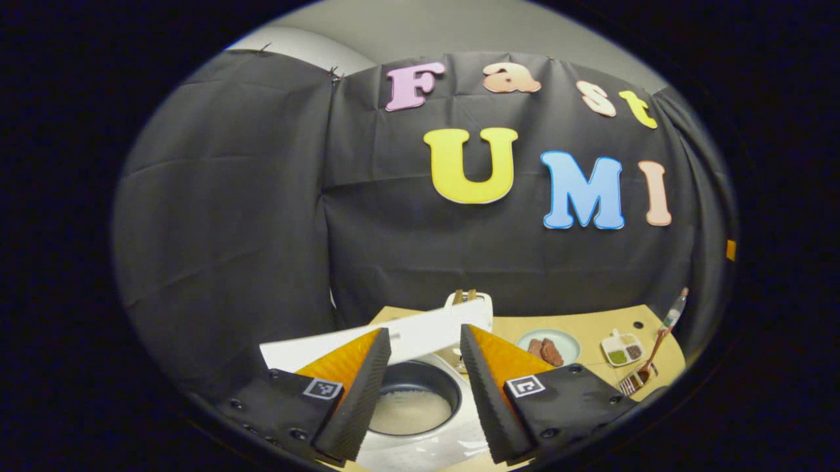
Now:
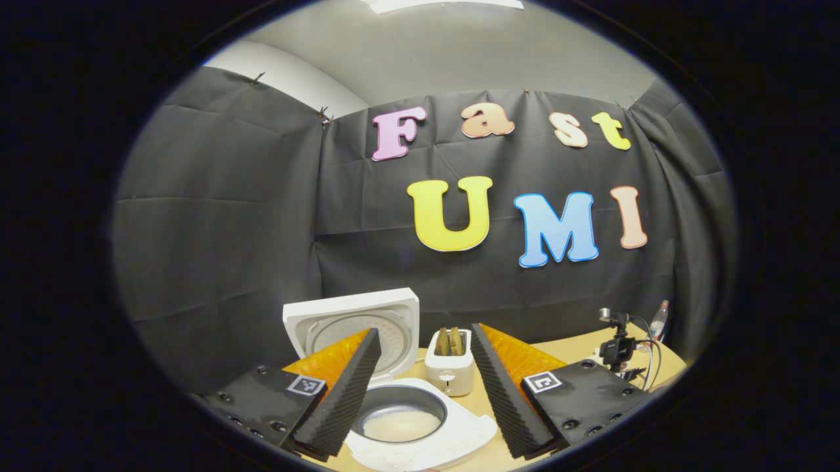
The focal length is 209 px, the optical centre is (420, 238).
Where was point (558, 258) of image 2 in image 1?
[583, 222]
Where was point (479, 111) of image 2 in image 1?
[502, 69]
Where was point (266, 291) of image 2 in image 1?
[268, 249]
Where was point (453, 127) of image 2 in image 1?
[475, 81]
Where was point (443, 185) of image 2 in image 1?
[464, 134]
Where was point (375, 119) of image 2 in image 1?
[389, 73]
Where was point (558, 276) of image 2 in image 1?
[582, 243]
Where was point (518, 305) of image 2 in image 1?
[538, 270]
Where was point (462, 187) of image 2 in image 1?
[484, 138]
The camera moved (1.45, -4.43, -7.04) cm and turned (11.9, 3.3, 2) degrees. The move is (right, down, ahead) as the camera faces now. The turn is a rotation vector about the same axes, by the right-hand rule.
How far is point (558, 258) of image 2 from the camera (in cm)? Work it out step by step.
Match in image 1: (583, 222)
Lens distortion: too large to triangulate
Depth by eye ≈ 69.6 cm
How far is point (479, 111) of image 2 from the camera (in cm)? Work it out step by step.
Match in image 1: (502, 69)
Lens distortion: too large to triangulate
Depth by eye ≈ 84.7 cm
